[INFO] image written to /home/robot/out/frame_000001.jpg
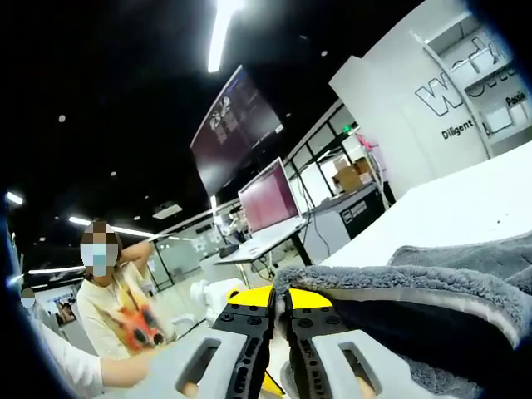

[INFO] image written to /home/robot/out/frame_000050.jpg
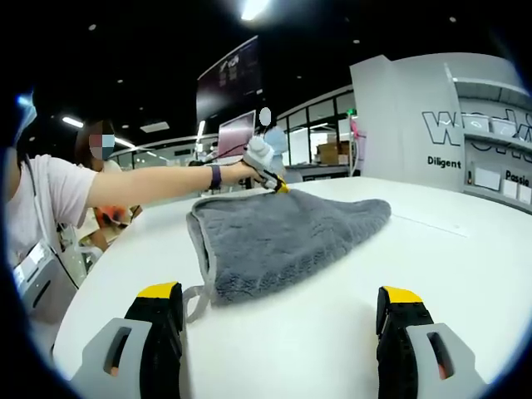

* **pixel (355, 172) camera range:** 259 centimetres
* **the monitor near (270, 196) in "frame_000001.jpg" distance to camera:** 68 centimetres
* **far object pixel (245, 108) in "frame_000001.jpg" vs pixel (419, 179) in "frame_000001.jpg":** pixel (419, 179) in "frame_000001.jpg"
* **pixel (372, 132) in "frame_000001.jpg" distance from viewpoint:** 207 centimetres
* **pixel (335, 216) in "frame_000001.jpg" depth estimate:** 200 centimetres
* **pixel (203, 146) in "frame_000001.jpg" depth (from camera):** 80 centimetres
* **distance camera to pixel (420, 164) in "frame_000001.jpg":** 166 centimetres
